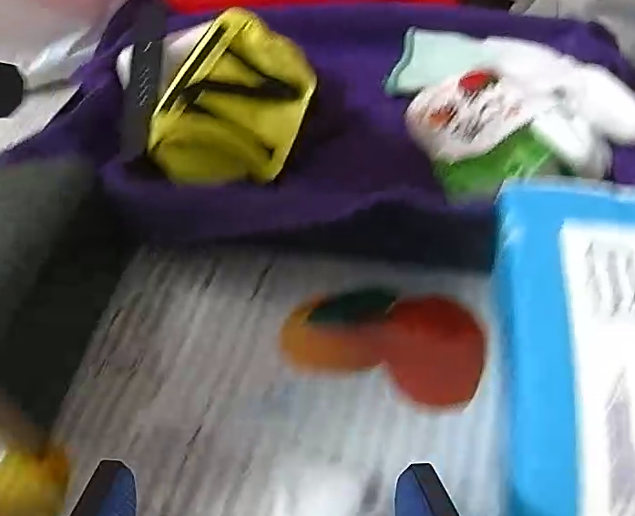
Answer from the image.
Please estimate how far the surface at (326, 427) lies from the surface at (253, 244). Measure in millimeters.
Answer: 101 mm
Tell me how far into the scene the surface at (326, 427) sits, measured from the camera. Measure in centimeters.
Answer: 20.1 cm
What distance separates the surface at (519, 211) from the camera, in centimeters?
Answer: 18.2 cm
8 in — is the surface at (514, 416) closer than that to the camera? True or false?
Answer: True
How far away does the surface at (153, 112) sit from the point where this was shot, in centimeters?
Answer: 29.7 cm
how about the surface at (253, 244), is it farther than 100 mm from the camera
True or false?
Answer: True
